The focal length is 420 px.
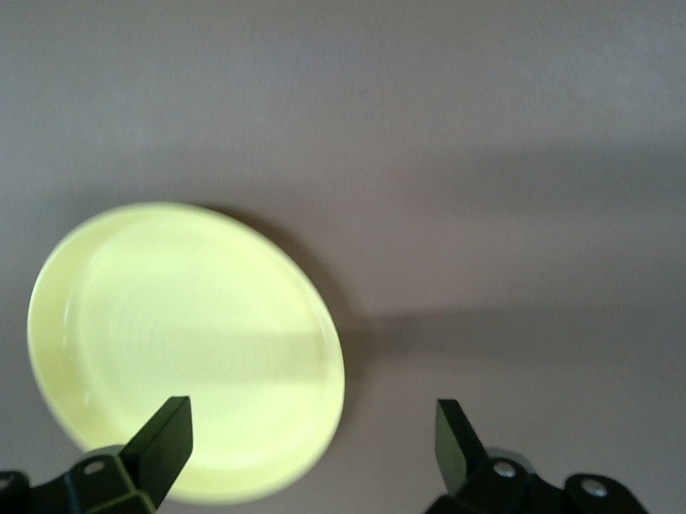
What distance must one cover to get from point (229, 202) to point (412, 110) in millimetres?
103

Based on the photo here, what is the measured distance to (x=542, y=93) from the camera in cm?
18.7

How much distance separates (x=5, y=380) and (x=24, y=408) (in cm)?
2.2

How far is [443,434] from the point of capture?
0.451 ft

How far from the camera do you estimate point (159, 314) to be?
23.7 centimetres

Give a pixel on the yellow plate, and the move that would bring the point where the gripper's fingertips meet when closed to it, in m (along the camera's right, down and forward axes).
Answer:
[183,343], offset (-0.084, -0.010, 0.077)

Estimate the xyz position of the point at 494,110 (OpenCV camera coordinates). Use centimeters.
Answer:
(6.9, -6.8, 19.1)

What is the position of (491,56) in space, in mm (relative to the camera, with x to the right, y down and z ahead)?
(65, -91, 185)

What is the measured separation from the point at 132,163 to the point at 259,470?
197mm

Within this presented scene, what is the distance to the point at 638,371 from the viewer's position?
21.8cm

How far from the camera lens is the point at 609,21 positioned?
0.578 ft

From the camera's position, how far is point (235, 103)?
0.203 m

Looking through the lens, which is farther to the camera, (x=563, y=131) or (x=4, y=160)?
(x=4, y=160)

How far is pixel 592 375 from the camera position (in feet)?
0.726

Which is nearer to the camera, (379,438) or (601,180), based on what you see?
(601,180)

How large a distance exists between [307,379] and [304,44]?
0.175m

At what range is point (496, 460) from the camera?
108 mm

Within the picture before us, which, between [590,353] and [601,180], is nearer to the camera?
[601,180]
